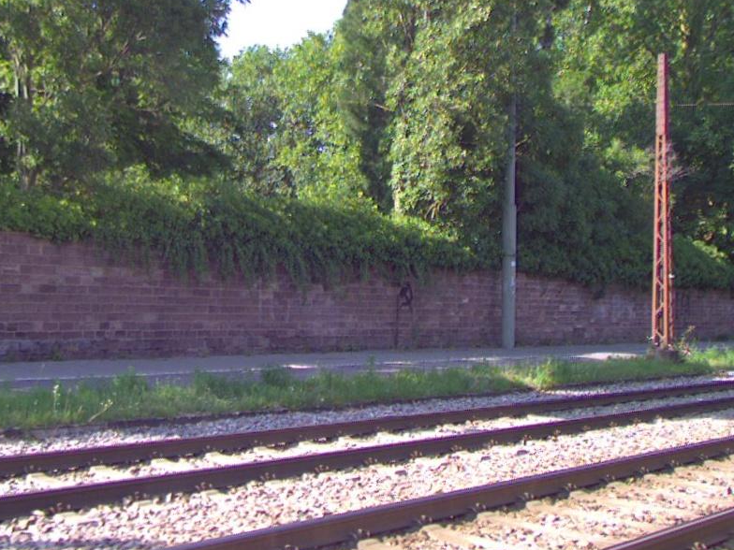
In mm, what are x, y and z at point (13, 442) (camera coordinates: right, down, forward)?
(-3517, 1616, 8819)

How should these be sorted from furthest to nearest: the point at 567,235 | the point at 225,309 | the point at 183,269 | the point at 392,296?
1. the point at 567,235
2. the point at 392,296
3. the point at 225,309
4. the point at 183,269

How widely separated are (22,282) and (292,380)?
548 cm

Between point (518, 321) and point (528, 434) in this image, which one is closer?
point (528, 434)

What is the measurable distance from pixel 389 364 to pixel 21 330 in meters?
6.91

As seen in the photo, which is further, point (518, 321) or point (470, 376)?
point (518, 321)

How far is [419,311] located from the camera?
24.0 metres

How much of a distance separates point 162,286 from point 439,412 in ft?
26.0

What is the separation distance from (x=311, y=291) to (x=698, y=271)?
19386 millimetres

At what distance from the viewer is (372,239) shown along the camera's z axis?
2214cm

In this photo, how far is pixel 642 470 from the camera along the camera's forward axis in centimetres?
880

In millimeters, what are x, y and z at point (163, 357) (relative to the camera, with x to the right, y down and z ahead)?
(-3805, 1504, 17058)

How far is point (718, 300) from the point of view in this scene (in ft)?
127

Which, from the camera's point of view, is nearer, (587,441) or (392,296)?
(587,441)

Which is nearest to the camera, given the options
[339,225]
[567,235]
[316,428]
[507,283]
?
[316,428]

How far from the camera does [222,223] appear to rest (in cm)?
1864

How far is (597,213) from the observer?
97.0 ft

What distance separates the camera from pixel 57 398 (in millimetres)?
10155

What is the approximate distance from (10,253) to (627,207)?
2319 centimetres

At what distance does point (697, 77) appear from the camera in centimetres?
4647

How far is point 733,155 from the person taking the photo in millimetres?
38365

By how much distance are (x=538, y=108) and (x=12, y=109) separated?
17202 mm

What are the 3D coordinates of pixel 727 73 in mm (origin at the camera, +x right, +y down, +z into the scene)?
(15046, -8222, 43409)
